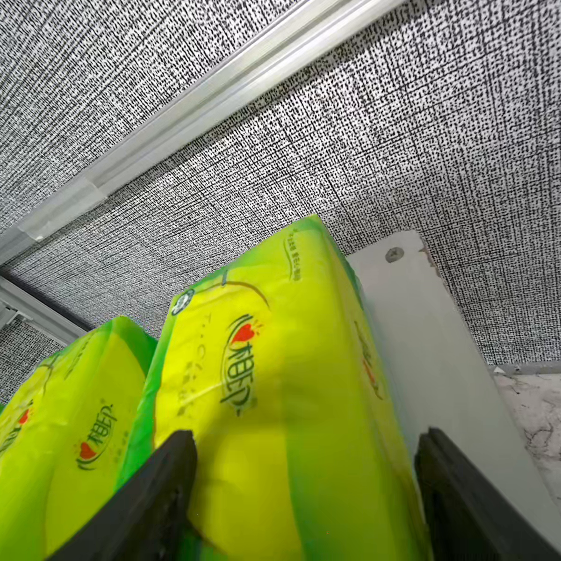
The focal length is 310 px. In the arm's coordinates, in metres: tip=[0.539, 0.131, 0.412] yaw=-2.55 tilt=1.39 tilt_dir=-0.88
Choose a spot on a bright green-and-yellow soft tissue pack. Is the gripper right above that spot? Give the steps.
Bright green-and-yellow soft tissue pack: pixel (259, 349)
Where the gripper would land: (308, 451)
Gap right in the picture ≈ -0.006 m
Gap up in the picture ≈ 0.023 m
Picture right, in the arm's axes = (cos(yaw), sin(yaw)) = (cos(-2.55), sin(-2.55)) = (-0.830, -0.558)
Picture up, in the arm's axes = (-sin(yaw), cos(yaw)) = (0.558, -0.830)
Move = gap right × picture right + gap up × picture up = -0.006 × (-0.830, -0.558) + 0.023 × (0.558, -0.830) = (0.018, -0.016) m
Goal = tip + move = (0.539, 0.131) + (0.018, -0.016) = (0.557, 0.115) m
Distance to move = √(0.018² + (-0.016)²) = 0.024 m
Lined up (within 0.02 m)? 0.024 ≥ 0.02, so no
